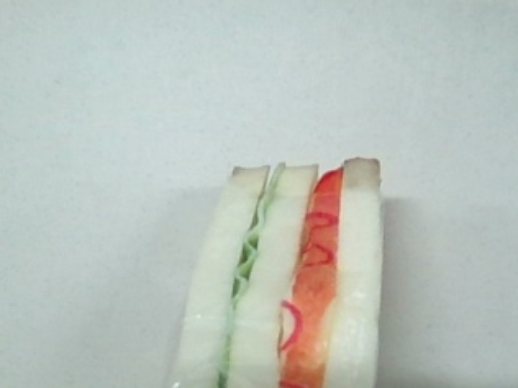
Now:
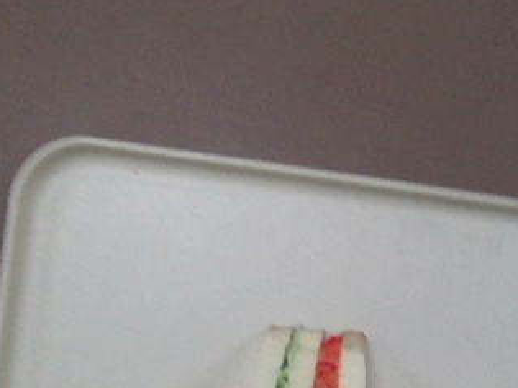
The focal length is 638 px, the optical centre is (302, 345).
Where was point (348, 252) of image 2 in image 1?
[377, 59]
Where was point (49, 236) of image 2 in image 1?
out of view
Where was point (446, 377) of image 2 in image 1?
out of view
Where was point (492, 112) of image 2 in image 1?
out of view
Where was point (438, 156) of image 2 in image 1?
out of view
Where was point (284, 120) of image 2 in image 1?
out of view
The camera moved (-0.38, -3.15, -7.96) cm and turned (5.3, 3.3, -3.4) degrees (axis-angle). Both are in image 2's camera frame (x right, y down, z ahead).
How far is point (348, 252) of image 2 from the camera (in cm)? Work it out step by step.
Match in image 1: (377, 59)
Lens distortion: small
Corrected for the turn = (377, 59) rotated by (-5.3, -3.3, 3.4) degrees = (352, 132)
Parallax in y = 132 − 252 = -120 px
Pixels from centre = 132 − 345 = -213 px
Depth = (focal length × move down − pixels from centre × move ahead) ÷ parallax = (638 × (-3.15) − (-213) × (-7.96)) ÷ (-120) = (-2009.7 − 1695.48) ÷ (-120) = -3705.18 ÷ (-120) = 30.9 cm
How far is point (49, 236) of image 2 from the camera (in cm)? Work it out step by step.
Match in image 1: out of view, so can't triangulate
Depth ≈ 30.5 cm
